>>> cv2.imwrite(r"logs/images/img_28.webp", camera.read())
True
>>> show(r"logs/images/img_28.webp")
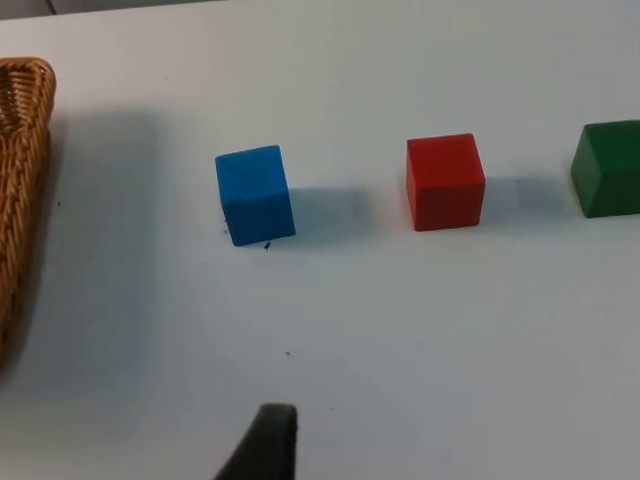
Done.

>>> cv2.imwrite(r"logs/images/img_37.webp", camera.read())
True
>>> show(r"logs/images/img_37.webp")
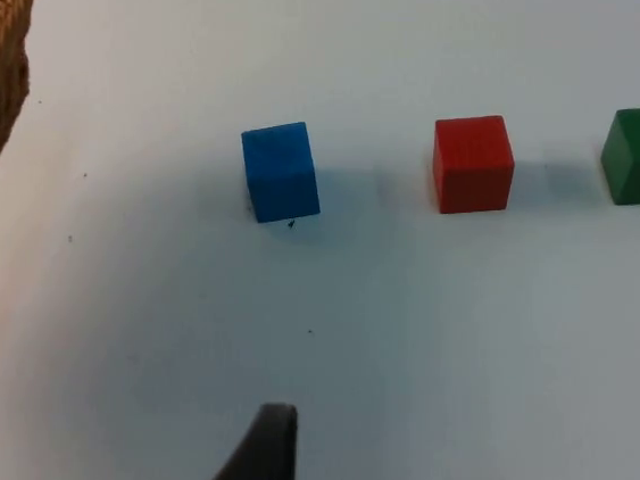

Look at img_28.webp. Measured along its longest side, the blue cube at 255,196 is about 2.7 inches.
